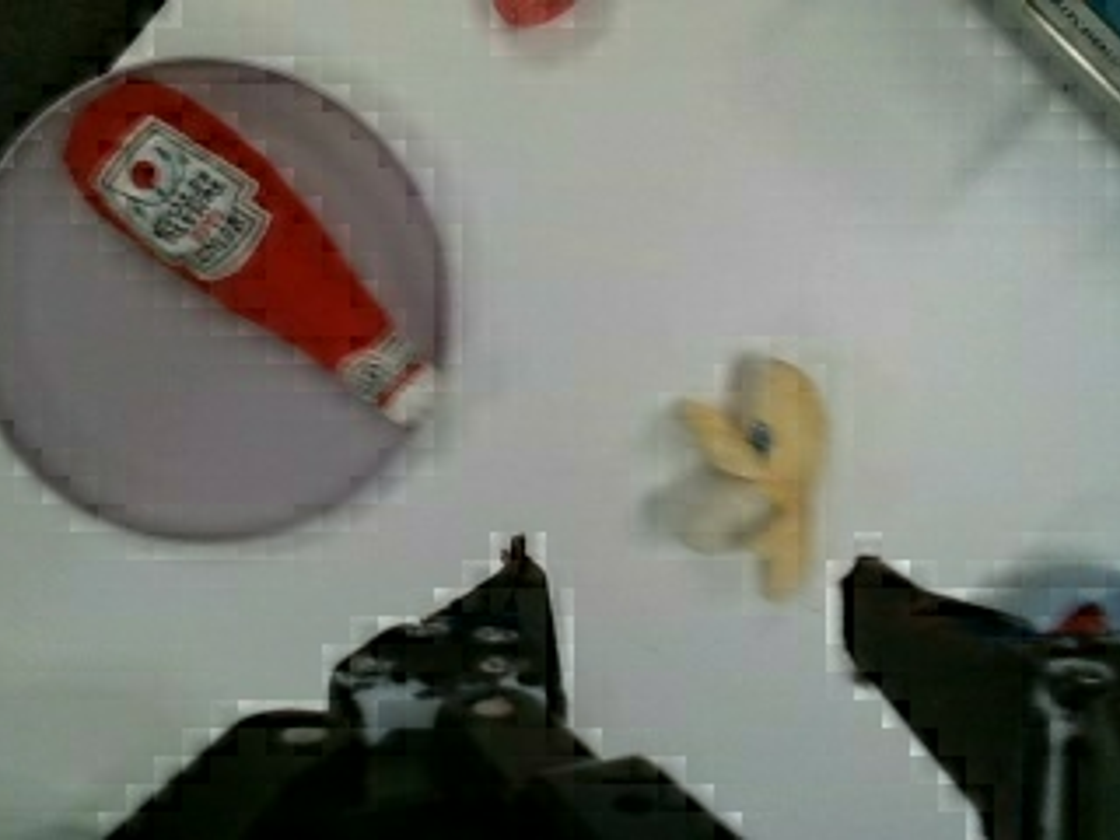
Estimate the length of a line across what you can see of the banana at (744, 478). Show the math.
Real span ≈ 10.7 cm
Edge pixels: (726, 548), (777, 358)
Apparent span = √((777 - 726)² + (548 - 358)²) = 197 px
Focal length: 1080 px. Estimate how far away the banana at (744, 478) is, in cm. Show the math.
Distance from the camera = focal length × real span / apparent span = 1080 × 10.7 / 197 = 58.7 cm
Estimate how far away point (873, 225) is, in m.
0.595
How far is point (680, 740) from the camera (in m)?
0.582
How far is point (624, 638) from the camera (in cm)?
58.3
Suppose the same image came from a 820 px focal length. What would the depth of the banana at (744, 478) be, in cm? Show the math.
Distance from the camera = focal length × real span / apparent span = 820 × 10.7 / 197 = 44.5 cm
